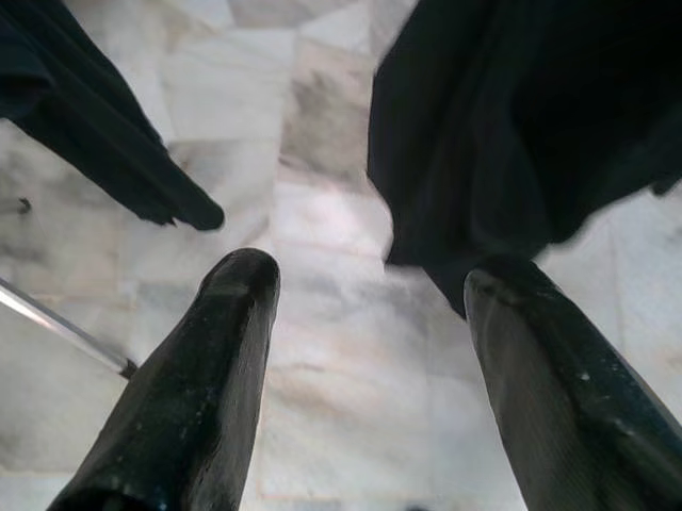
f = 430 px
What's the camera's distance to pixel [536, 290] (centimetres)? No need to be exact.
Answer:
8 centimetres
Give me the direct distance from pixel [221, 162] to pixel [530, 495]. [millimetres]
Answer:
852 millimetres
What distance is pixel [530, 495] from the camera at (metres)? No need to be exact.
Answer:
0.07 metres
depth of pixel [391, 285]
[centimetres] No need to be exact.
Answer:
75 centimetres
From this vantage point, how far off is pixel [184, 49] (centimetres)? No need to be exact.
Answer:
94 centimetres
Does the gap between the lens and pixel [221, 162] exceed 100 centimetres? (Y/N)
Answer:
N
